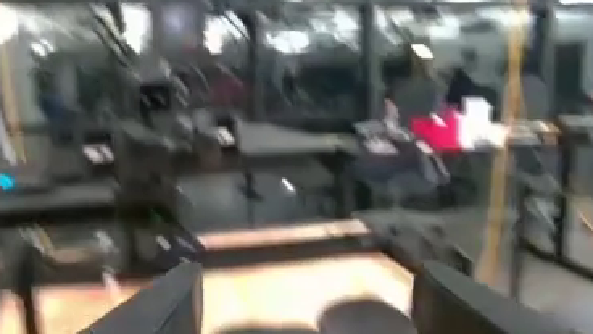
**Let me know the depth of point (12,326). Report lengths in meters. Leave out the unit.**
0.573

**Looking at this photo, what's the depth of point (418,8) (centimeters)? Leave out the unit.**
378.9

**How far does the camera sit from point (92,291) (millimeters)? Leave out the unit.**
679

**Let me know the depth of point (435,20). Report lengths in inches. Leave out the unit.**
151.0

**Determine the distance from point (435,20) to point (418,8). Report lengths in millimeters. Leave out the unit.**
159

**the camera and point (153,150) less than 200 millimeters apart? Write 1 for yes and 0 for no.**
0

